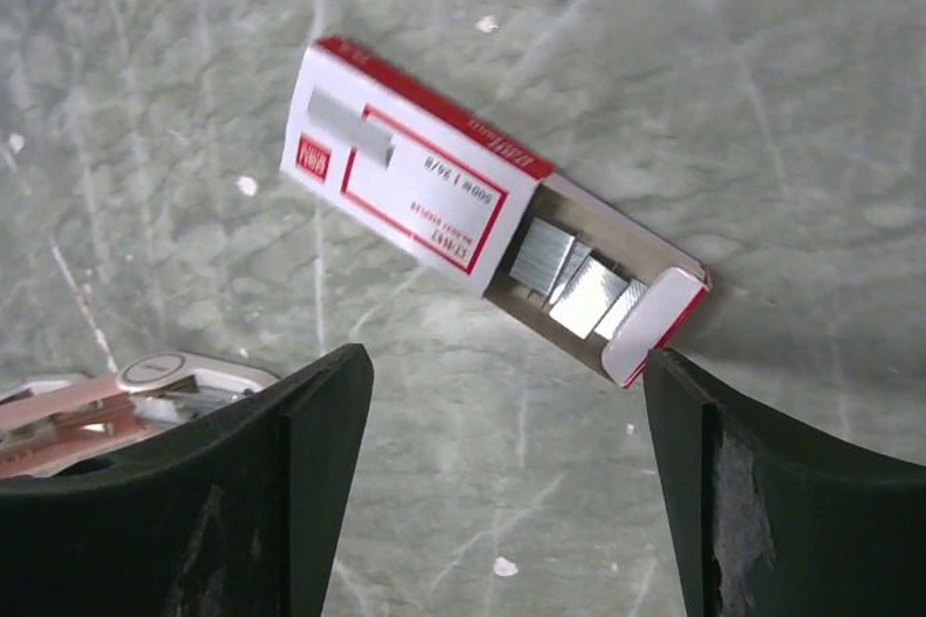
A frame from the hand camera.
Say whether the arm needs to shift left or right to align with the pink stapler located at (63, 419). Answer in a sentence. That's left.
how far ahead of the gripper tips is the staple box located at (409, 166) along its axis
Tell me briefly. Still 3.8 cm.
Tell me which way, left or right, the TCP should go for the staple box located at (409, 166). Answer in a sentence. For the staple box located at (409, 166), it's left.
From the fingertips, how far forward (along the gripper axis) is the pink stapler located at (63, 419)? Tell me briefly. Approx. 1.7 cm.
